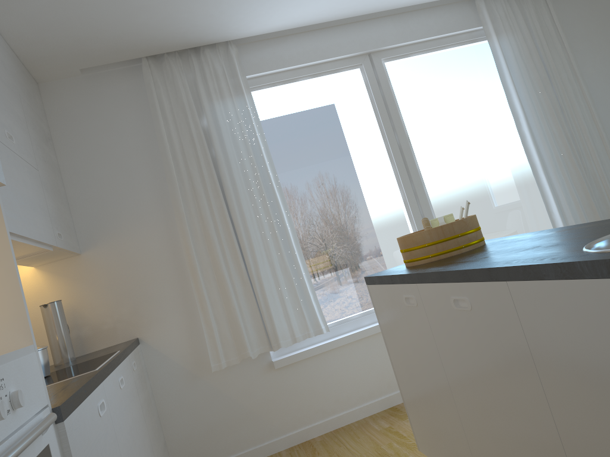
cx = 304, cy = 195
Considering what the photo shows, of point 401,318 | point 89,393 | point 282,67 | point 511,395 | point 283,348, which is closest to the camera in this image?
point 511,395

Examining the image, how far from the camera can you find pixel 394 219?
12.7 feet

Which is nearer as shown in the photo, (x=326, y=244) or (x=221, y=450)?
(x=221, y=450)

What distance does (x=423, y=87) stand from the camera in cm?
411

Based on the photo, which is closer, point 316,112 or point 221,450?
point 221,450

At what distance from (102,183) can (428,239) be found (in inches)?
85.5

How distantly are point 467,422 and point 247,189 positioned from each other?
6.80 feet

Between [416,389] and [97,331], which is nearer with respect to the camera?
[416,389]

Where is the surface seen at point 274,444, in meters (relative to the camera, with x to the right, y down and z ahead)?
(-0.19, 1.58, 3.33)

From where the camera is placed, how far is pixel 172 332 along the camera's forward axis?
3.34m

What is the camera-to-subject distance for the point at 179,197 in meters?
3.41

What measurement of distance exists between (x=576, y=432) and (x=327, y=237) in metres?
2.50

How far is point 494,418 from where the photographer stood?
1697mm

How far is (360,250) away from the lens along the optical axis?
3778mm

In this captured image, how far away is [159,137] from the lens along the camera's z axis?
3462 millimetres

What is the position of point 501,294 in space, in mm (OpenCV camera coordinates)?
(548, 278, 1473)

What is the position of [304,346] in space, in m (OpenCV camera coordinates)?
(0.00, 1.02, 3.55)

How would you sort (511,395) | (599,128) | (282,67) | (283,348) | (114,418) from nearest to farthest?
(511,395) < (114,418) < (283,348) < (282,67) < (599,128)

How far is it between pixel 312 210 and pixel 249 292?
0.75 m

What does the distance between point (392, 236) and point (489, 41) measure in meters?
1.76

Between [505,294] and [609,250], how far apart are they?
361 millimetres

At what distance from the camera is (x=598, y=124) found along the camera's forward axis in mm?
4181

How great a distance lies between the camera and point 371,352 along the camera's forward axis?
3.57 m
